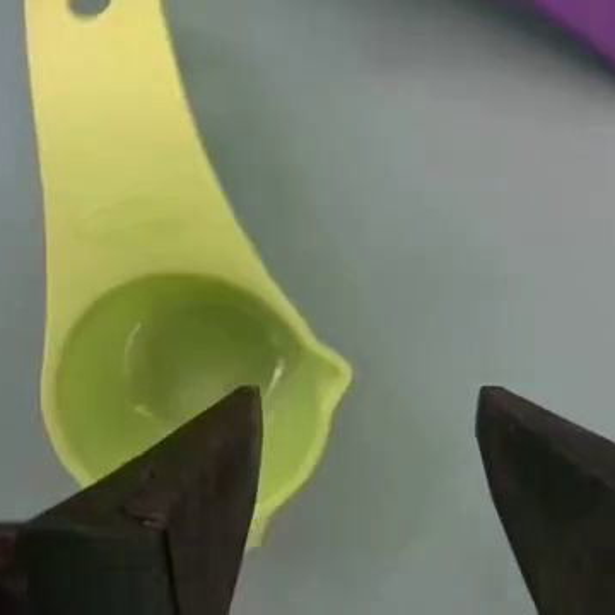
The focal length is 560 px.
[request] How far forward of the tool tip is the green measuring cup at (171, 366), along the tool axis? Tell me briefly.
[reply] Still 55 mm.
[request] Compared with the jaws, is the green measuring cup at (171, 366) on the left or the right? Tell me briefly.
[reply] Going by the photo, left.
